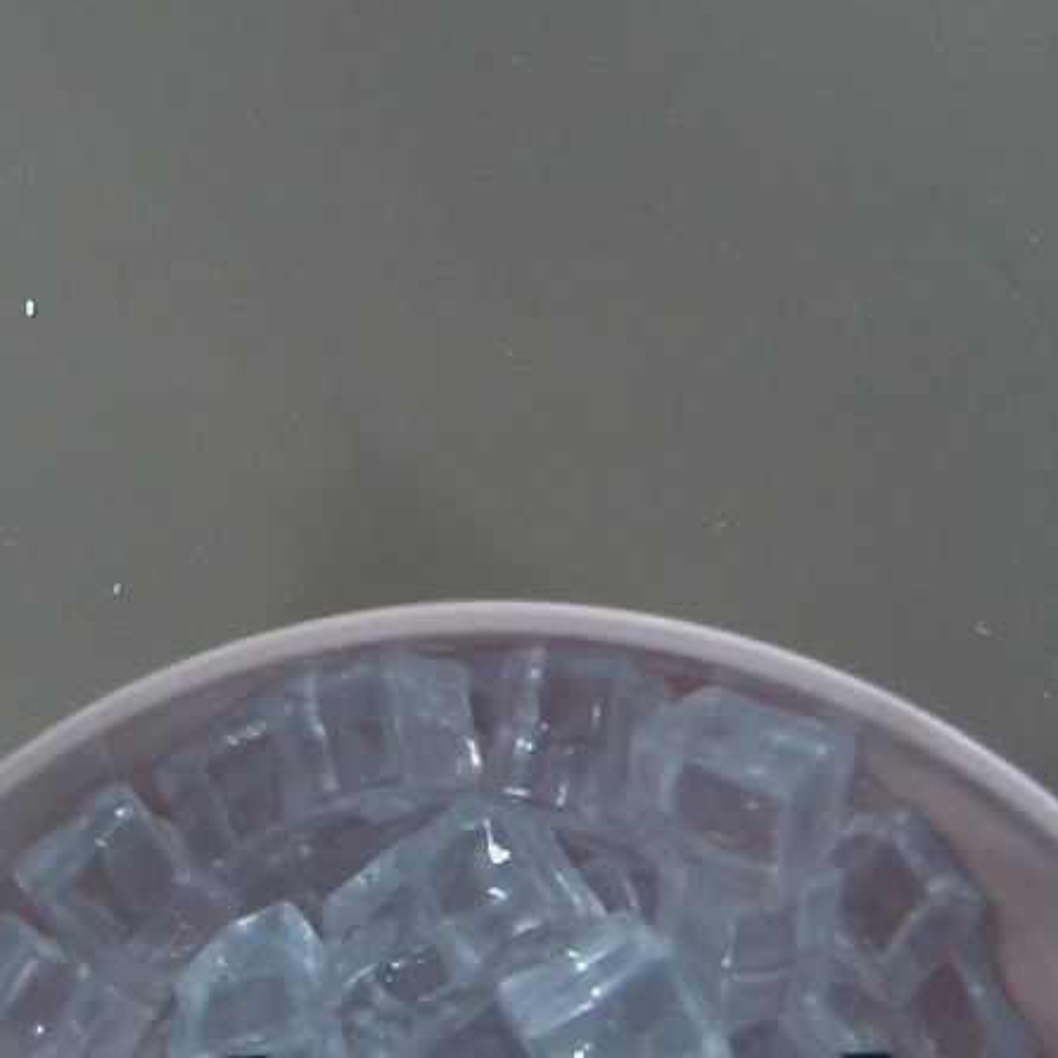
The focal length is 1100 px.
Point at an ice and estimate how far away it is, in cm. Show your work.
Pixel: (112, 878)
Opposite edges: (62, 827), (185, 962)
Apparent span = √((185 - 62)² + (962 - 827)²) = 183 px
Real span ≈ 2.8 cm
Distance from the camera = focal length · real span / apparent span = 1100 · 2.8 / 183 = 16.8 cm
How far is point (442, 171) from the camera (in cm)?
22.4
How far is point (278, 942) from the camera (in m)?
0.170
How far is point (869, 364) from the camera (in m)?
0.219
